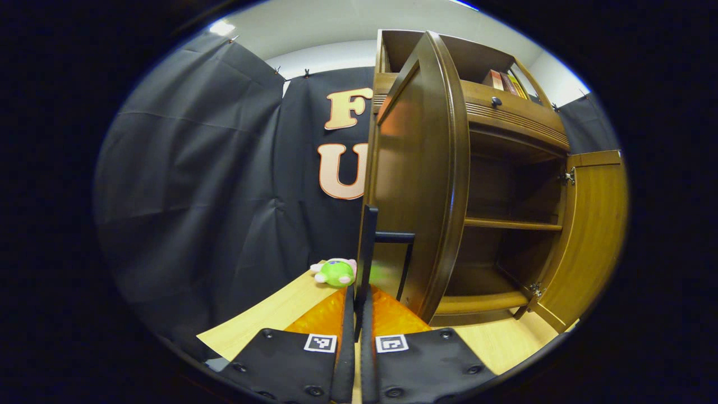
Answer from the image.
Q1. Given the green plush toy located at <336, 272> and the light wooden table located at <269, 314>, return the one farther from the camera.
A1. The green plush toy

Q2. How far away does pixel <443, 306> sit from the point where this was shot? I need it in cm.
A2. Approx. 38.0 cm

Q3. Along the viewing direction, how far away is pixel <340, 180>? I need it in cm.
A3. Approx. 89.6 cm

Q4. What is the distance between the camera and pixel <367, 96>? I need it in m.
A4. Approx. 0.818 m

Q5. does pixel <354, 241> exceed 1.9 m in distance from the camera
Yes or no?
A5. No

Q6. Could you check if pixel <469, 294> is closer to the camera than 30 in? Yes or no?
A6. Yes

